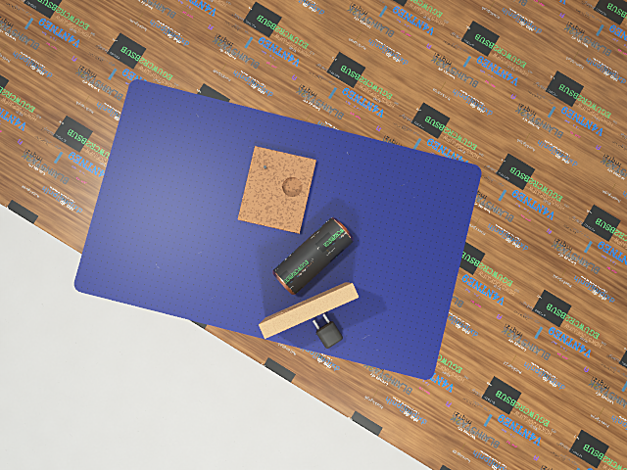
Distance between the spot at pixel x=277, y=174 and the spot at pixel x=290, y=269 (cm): 16.2
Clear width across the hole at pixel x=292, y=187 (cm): 3.3
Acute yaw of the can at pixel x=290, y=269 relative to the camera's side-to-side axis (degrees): 42
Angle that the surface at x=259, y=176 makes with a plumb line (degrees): 90
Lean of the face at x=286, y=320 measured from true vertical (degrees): 90
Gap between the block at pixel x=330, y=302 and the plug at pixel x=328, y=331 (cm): 1.0
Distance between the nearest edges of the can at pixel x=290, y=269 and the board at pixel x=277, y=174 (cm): 1.8
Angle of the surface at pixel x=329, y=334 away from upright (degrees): 89
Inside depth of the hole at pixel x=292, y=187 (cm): 1.2
